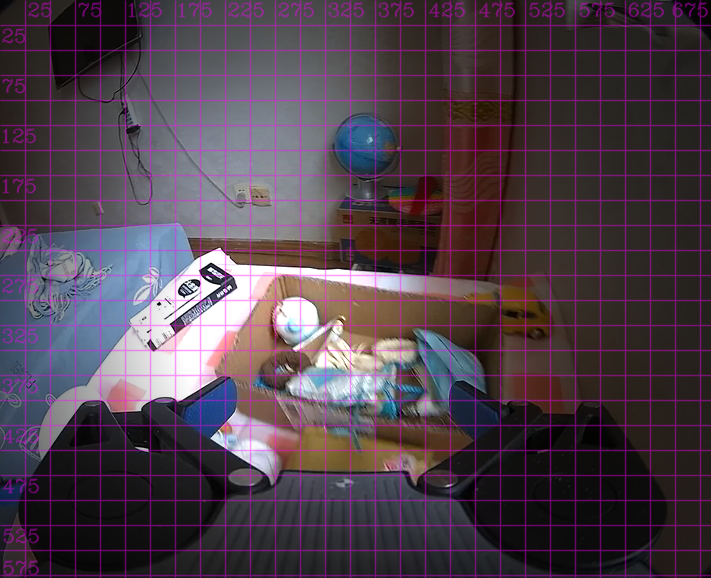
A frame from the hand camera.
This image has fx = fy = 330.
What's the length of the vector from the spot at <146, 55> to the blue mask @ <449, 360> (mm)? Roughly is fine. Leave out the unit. 1565
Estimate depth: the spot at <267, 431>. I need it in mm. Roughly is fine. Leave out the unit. 286
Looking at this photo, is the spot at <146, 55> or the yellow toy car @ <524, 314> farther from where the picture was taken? spot at <146, 55>
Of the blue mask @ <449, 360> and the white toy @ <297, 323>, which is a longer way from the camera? white toy
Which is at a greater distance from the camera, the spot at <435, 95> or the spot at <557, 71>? spot at <435, 95>
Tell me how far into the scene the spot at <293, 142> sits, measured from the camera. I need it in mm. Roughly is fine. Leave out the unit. 1118
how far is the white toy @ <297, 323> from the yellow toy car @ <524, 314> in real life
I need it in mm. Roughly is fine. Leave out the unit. 244
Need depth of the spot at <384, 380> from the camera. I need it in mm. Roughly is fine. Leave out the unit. 255
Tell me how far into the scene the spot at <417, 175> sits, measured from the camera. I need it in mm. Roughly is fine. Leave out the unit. 1109
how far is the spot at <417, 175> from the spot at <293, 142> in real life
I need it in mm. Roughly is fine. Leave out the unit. 470
